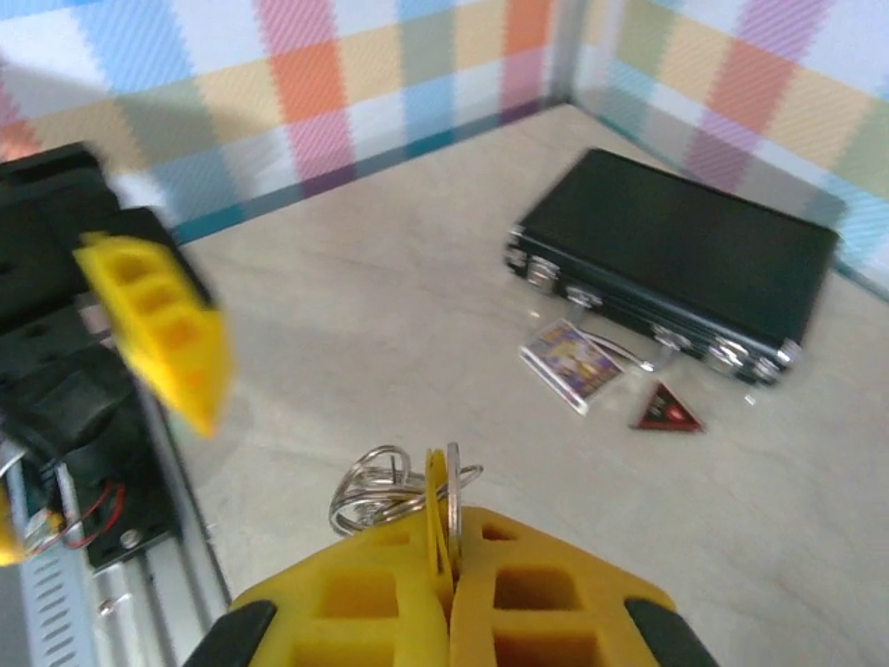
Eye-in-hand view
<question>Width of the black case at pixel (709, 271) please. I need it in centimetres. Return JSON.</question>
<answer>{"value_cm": 28.5}</answer>
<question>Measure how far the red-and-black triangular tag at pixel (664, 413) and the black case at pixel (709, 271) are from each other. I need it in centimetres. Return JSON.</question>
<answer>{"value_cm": 15.0}</answer>
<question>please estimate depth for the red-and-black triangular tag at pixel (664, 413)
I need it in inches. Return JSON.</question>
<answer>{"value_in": 19.8}</answer>
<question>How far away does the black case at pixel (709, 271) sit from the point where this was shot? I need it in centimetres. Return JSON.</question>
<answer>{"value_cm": 53.5}</answer>
